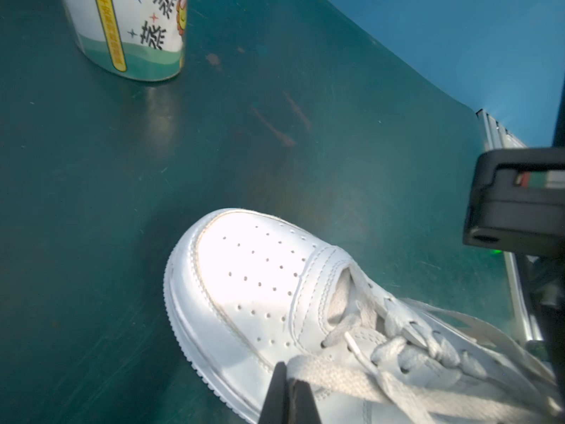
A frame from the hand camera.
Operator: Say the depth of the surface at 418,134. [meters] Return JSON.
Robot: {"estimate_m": 0.357}
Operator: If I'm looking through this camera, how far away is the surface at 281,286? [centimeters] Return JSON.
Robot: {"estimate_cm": 12.5}
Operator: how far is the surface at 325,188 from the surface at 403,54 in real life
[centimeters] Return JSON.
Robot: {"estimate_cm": 37.0}
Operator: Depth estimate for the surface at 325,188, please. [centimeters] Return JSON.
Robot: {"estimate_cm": 23.3}
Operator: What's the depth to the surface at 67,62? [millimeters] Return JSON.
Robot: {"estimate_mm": 182}
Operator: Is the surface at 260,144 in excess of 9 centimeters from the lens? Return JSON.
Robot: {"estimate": true}
